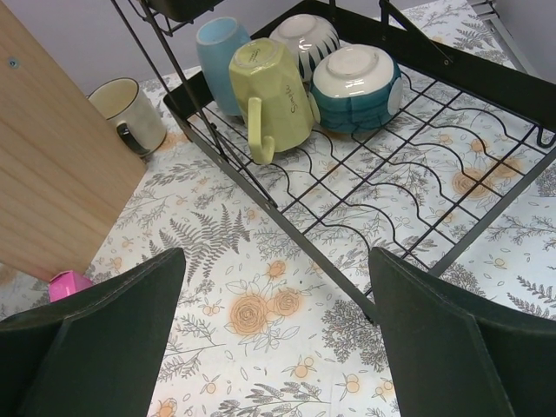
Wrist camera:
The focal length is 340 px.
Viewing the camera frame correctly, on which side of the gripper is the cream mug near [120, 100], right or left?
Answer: Left
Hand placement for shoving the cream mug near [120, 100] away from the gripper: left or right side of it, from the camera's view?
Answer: Right
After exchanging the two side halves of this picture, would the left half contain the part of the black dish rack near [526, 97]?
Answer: Yes
